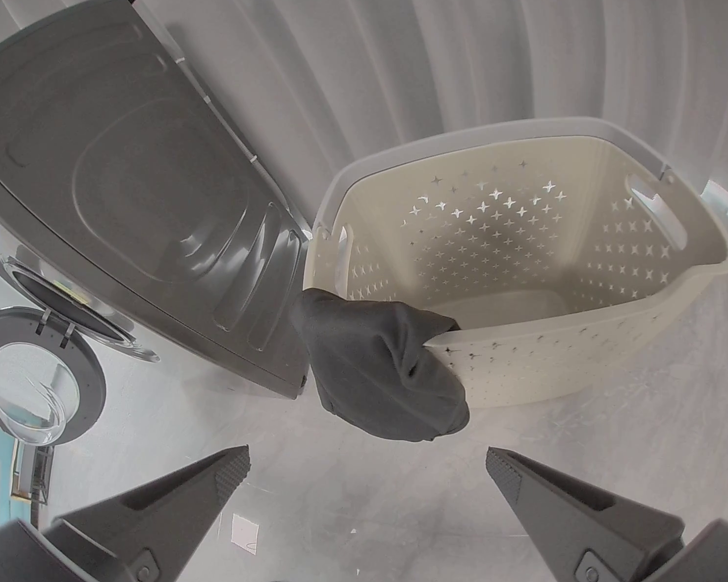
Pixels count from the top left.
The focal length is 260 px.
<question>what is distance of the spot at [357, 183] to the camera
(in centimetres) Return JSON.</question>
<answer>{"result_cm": 32.4}</answer>
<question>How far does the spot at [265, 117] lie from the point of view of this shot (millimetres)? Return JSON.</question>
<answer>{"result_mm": 544}</answer>
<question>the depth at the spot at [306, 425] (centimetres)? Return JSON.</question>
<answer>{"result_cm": 50.5}</answer>
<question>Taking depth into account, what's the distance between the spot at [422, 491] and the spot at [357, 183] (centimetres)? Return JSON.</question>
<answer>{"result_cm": 49.5}</answer>
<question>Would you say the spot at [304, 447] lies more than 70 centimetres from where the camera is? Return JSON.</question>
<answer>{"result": false}</answer>
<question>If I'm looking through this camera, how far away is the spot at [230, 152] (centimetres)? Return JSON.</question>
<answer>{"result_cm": 42.6}</answer>
